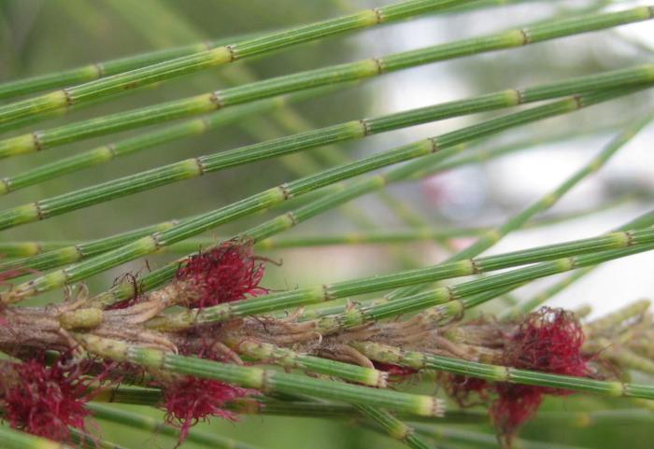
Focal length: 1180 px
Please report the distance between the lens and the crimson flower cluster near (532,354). 0.066 m from the camera.
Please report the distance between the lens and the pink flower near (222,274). 0.059 m from the camera.
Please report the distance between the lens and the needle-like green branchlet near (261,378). 0.052 m from the camera.
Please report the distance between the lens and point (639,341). 0.073 m from the camera.
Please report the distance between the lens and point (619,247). 0.060 m from the camera.
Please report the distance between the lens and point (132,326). 0.057 m from the camera.
